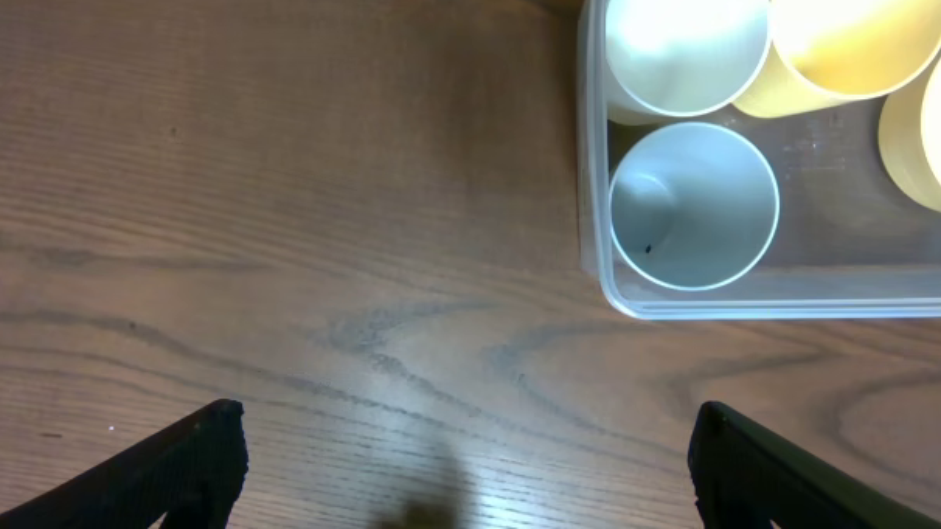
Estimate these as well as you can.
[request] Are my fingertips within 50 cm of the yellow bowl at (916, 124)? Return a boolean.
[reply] true
